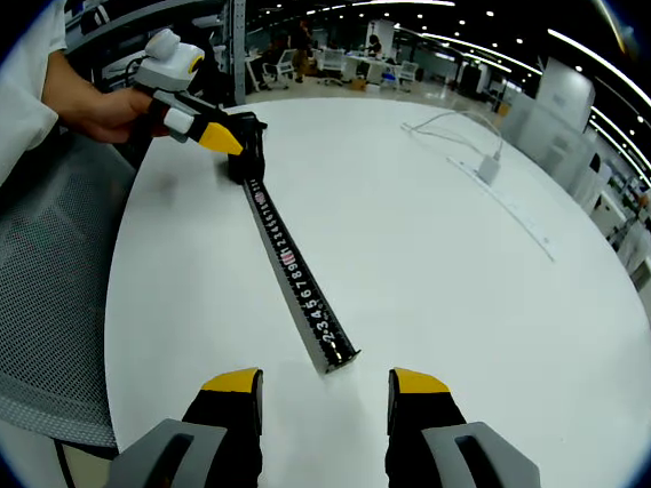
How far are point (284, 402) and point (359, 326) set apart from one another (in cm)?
8.4

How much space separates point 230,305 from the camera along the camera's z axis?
186 mm

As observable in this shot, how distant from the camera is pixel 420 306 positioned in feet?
0.664

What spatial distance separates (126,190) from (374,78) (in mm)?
4609

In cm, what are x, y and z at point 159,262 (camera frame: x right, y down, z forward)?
(-16.8, 1.7, 20.5)

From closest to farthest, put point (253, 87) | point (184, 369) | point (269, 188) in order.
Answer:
point (184, 369)
point (269, 188)
point (253, 87)

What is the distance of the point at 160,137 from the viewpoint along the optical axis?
0.421 metres

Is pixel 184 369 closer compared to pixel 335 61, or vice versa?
pixel 184 369

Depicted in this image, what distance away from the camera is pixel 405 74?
3.723 m

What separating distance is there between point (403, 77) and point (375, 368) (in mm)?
5139

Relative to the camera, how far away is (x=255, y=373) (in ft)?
0.301

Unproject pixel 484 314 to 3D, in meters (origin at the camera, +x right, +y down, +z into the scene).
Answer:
(0.161, 0.071, 0.200)

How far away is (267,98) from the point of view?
281.9 cm

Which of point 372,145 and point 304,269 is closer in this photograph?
point 304,269

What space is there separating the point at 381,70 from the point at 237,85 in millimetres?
3938

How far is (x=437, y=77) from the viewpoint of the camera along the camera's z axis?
4.189 meters

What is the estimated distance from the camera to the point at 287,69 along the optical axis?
3459mm

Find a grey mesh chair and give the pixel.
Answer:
[38, 316]
